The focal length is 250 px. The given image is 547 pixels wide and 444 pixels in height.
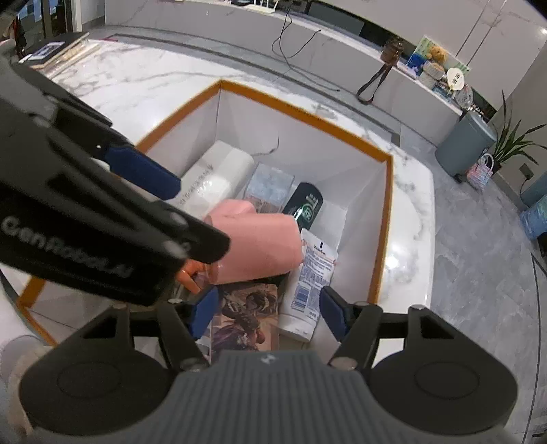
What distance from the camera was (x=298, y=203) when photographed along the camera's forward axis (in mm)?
291

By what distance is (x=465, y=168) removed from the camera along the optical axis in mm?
1182

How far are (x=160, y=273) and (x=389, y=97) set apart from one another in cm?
168.5

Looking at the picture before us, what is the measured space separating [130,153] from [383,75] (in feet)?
5.236

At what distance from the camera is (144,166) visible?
5.35 inches

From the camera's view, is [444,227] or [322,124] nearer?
[322,124]

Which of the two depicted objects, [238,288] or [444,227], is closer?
[238,288]

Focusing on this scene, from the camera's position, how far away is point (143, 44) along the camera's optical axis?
1.311 m

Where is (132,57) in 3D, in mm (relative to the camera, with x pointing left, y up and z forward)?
(336, 424, 459)

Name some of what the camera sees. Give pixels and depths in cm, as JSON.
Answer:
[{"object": "picture card", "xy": [246, 314], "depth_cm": 20.4}, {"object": "box", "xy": [306, 116], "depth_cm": 25.3}, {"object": "white tube", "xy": [313, 277], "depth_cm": 26.1}]

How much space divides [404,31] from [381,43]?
20.6 centimetres

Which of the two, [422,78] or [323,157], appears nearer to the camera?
[323,157]

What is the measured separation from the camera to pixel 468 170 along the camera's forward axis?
1202 mm

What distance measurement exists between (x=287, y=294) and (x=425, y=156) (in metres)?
1.454

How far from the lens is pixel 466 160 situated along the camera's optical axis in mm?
1133

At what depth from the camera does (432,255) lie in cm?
35.6

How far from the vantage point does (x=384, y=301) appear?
0.293 metres

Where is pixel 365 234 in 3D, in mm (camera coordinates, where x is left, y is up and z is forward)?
(-94, -4, 239)
